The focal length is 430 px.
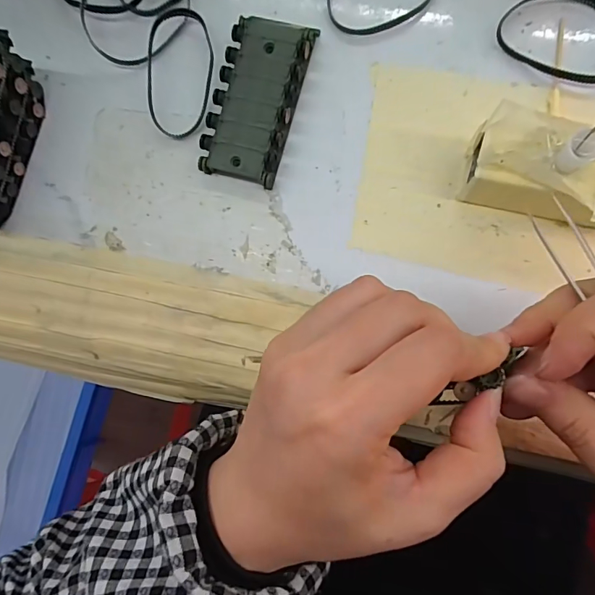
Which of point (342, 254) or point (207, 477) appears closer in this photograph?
point (207, 477)

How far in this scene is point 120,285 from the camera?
247mm

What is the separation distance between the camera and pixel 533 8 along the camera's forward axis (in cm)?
24.5

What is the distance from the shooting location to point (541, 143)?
20.2cm

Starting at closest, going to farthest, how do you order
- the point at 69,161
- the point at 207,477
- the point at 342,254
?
1. the point at 207,477
2. the point at 342,254
3. the point at 69,161

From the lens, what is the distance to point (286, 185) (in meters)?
0.25

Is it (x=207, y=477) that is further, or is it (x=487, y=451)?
(x=207, y=477)

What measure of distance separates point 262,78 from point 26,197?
15.9 centimetres

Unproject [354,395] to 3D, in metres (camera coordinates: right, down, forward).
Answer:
(0.017, 0.029, 0.124)

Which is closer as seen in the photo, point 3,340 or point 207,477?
point 207,477

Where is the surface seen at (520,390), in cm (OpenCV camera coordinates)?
(8.2, 3.4, 15.4)

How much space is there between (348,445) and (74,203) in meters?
0.23

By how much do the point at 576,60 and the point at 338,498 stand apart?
10.21 inches

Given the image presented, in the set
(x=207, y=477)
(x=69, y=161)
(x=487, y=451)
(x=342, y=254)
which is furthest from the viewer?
(x=69, y=161)

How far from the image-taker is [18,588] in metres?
0.23

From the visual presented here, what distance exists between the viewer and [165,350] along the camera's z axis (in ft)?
0.78

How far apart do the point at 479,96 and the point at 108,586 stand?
0.30 metres

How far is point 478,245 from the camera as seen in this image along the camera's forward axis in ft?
0.76

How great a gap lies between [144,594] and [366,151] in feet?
0.78

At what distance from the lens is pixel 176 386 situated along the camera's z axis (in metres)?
0.24

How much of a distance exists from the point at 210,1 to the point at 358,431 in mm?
270

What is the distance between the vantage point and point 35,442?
1.811 ft

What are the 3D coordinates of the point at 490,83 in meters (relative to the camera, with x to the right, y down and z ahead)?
(0.107, -0.118, 0.242)
